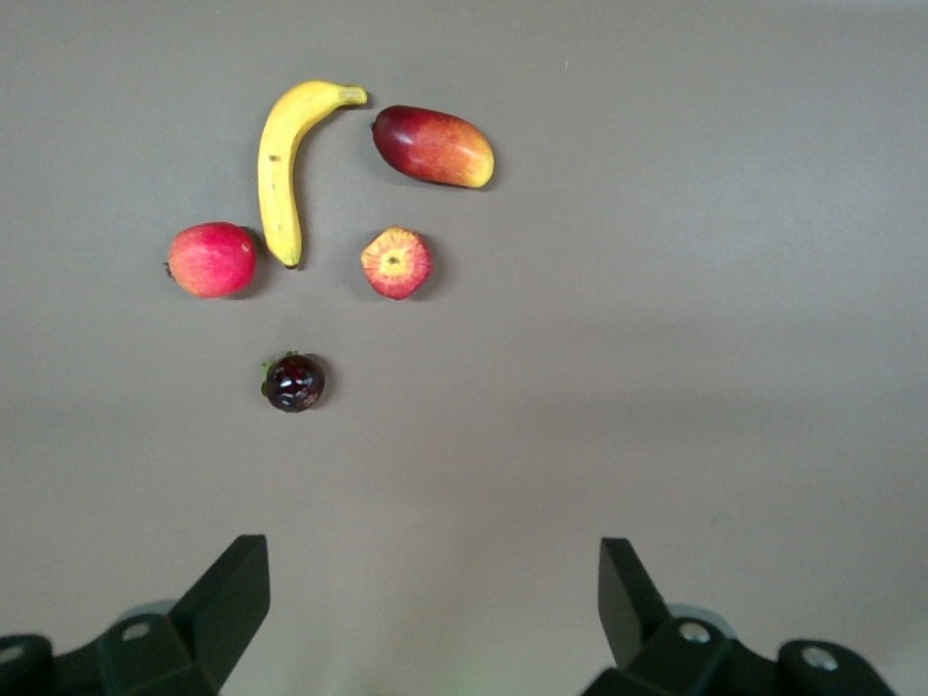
**Question:** Which half of a mirrored copy of this photo contains the banana, right or left?
**Answer:** right

**Question:** Turn the picture a quarter turn counterclockwise: would the mango be above or below the banana?
**Answer:** above

**Question:** If this photo were printed on thin paper and viewed through the back against a light, would the plain red fruit at [212, 258] appear to the right or left of the streaked apple?
**Answer:** right

**Question:** For the small dark fruit at [293, 382] to come late in a sideways sweep across the picture, which side should the sweep start on, left or right?
**Answer:** right

